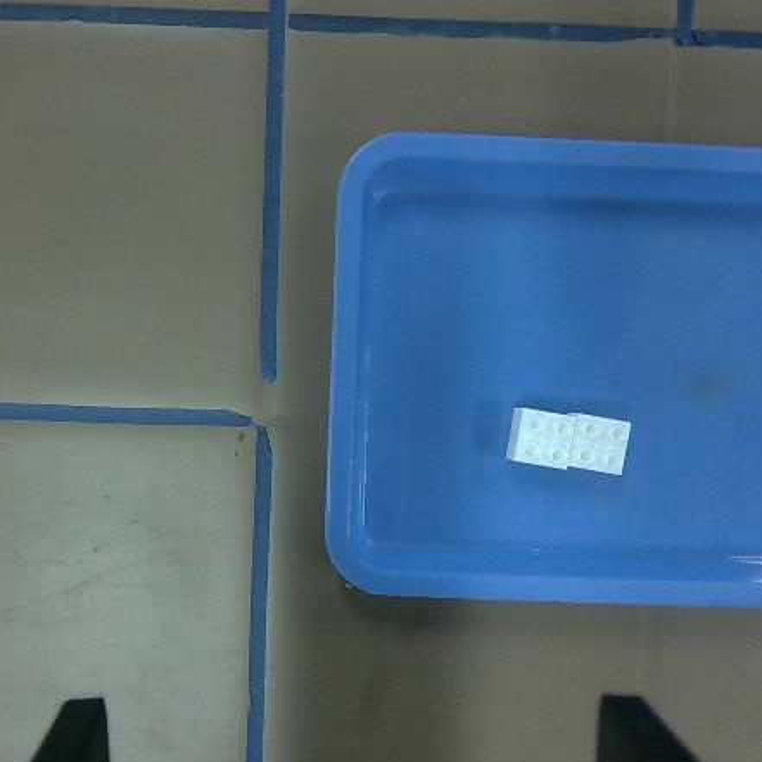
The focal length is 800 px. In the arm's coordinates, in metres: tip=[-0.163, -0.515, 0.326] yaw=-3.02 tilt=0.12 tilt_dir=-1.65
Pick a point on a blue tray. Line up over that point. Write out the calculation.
Blue tray: pixel (641, 284)
Going straight down, the gripper lands at: (307, 511)
Offset right in the image ~ 0.207 m
Offset up in the image ~ 0.137 m
Image right, in the arm's axes = (cos(yaw), sin(yaw)) = (cos(-3.02), sin(-3.02)) = (-0.993, -0.121)
Image up, in the arm's axes = (-sin(yaw), cos(yaw)) = (0.121, -0.993)
Move = offset right * image right + offset up * image up = 0.207 * (-0.993, -0.121) + 0.137 * (0.121, -0.993) = (-0.189, -0.161) m
New position = tip + move = (-0.163, -0.515) + (-0.189, -0.161) = (-0.352, -0.676) m
Distance to move = sqrt((-0.189)**2 + (-0.161)**2) = 0.248 m
Lined up already (within 0.02 m)? 0.248 >= 0.02, so no
